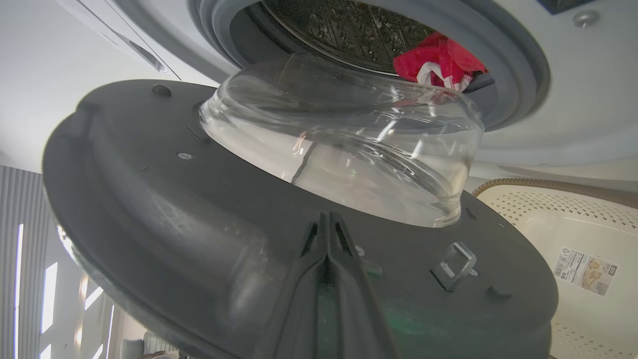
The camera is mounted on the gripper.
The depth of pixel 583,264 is 397 millimeters.
